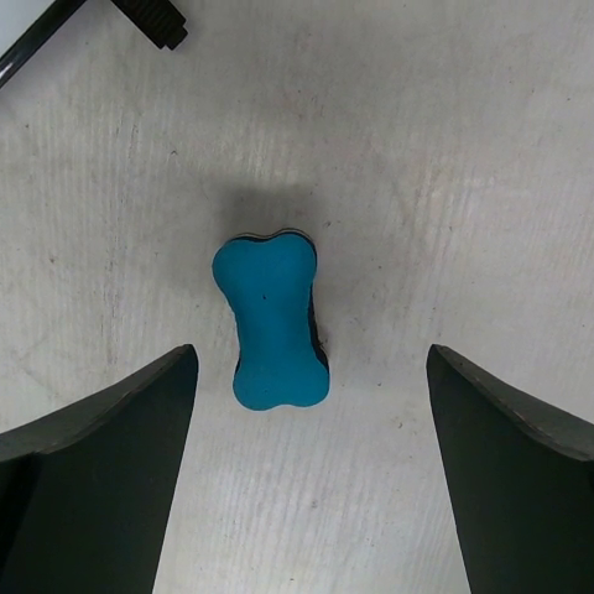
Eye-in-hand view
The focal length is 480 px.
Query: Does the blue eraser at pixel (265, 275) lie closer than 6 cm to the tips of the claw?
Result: Yep
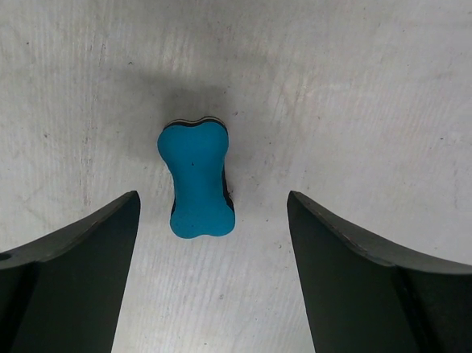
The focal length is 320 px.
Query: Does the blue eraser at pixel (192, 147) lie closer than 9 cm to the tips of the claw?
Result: Yep
